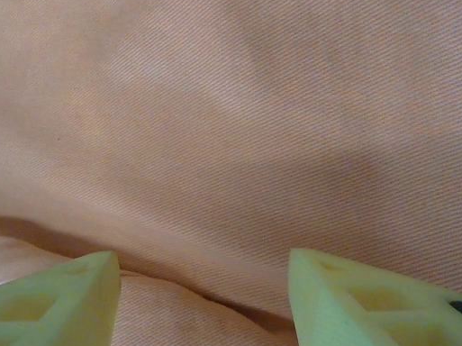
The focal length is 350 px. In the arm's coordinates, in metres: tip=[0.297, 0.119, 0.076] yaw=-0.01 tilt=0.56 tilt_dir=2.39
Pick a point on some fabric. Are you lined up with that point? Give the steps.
Fabric: pixel (202, 97)
Going straight down, the gripper lands at: (264, 207)
Gap right in the picture ≈ -0.027 m
Gap up in the picture ≈ 0.047 m
Picture right, in the arm's axes = (cos(yaw), sin(yaw)) = (cos(-0.01), sin(-0.01)) = (1.000, -0.010)
Picture up, in the arm's axes = (-sin(yaw), cos(yaw)) = (0.010, 1.000)
Move = gap right · picture right + gap up · picture up = -0.027 · (1.000, -0.010) + 0.047 · (0.010, 1.000) = (-0.027, 0.047) m
New position = tip + move = (0.297, 0.119) + (-0.027, 0.047) = (0.270, 0.166) m
Length of the move = √((-0.027)² + 0.047²) = 0.054 m
Lined up (within 0.02 m)? 0.054 ≥ 0.02, so no
